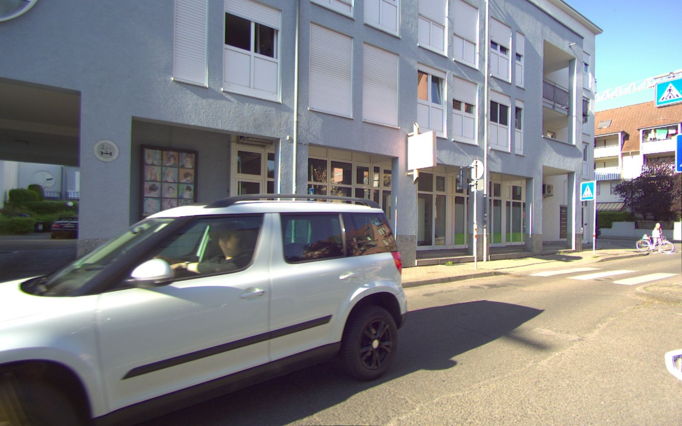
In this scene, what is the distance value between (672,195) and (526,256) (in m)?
31.7

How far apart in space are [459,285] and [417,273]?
5.52 metres

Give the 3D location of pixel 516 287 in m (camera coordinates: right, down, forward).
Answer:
(4.16, 1.66, 8.41)

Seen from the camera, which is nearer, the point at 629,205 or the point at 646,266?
the point at 646,266

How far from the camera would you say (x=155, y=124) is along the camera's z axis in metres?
7.25

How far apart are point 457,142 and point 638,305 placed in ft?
25.0

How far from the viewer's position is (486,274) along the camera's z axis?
10509 millimetres

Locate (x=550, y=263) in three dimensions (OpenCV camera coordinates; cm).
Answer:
(783, 175, 1328)

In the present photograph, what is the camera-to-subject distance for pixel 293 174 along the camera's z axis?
29.2 ft

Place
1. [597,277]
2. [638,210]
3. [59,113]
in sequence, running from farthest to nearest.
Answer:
[638,210] → [597,277] → [59,113]

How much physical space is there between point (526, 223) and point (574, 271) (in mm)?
4771

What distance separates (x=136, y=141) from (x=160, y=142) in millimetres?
523

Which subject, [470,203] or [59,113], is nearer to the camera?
[59,113]

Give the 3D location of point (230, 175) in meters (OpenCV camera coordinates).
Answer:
(-3.10, -1.07, 9.61)

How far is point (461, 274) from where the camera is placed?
32.3 feet

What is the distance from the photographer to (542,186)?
18750 millimetres

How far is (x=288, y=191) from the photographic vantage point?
349 inches

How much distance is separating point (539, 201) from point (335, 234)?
617 inches

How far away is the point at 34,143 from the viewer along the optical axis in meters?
12.0

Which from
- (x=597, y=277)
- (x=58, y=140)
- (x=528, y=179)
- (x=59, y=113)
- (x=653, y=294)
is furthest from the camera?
(x=528, y=179)

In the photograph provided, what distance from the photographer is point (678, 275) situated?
9879mm

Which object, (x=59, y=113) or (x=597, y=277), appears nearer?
(x=59, y=113)

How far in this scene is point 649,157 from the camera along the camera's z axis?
35699mm
